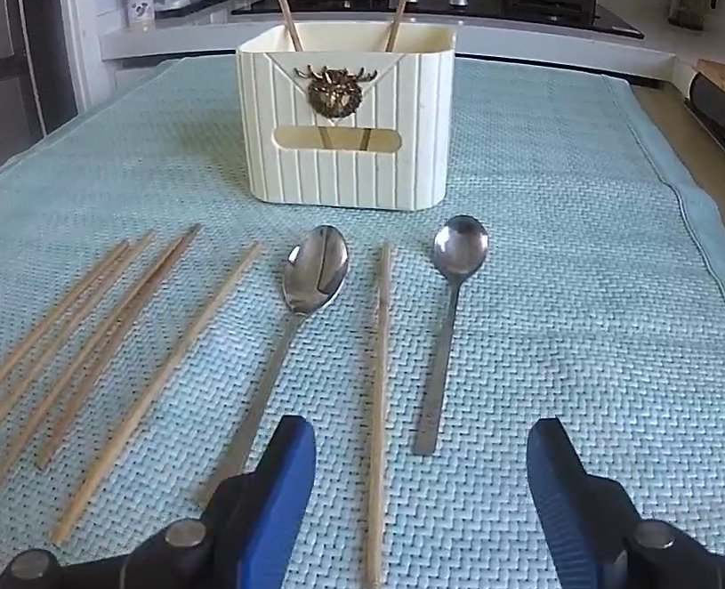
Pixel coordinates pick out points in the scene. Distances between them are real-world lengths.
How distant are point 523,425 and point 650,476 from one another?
2.66 inches

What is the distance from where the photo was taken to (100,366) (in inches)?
11.33

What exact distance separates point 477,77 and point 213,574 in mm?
733

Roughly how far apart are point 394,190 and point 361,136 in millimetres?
49

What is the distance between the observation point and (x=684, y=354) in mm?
279

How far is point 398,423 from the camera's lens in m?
0.257

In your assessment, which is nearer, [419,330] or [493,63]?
[419,330]

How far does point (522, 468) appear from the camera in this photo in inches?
9.12

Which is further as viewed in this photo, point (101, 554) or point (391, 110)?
point (391, 110)

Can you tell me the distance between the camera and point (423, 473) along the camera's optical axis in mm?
233

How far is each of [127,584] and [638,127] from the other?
0.665 meters

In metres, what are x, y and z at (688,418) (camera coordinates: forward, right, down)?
(0.242, 0.167, 0.066)

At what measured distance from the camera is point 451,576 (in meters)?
0.192

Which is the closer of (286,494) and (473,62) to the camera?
(286,494)

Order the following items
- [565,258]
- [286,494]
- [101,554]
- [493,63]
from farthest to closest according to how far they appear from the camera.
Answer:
1. [493,63]
2. [565,258]
3. [101,554]
4. [286,494]

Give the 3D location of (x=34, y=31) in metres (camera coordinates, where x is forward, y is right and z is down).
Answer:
(0.815, -0.639, -0.487)

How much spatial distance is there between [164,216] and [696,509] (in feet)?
1.370

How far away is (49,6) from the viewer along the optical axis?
30.69 inches

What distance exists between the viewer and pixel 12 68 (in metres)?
0.880

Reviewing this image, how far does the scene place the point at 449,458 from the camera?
0.238m

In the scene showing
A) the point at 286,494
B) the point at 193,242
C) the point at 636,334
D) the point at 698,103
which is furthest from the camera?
the point at 698,103

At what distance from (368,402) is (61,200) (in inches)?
14.96

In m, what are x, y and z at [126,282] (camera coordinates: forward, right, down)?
(0.356, -0.164, -0.008)
